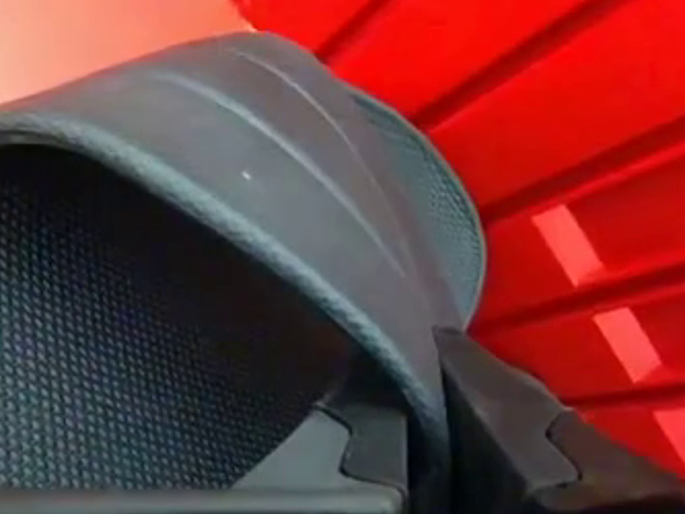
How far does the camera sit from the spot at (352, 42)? 18.0 cm
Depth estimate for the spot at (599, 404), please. 18.5 cm
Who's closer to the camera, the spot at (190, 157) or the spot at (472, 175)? the spot at (190, 157)
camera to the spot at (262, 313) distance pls 13.8 cm
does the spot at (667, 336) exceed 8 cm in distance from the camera yes
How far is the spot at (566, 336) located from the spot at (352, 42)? 9.9 cm
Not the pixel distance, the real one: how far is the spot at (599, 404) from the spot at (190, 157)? 15.1 cm
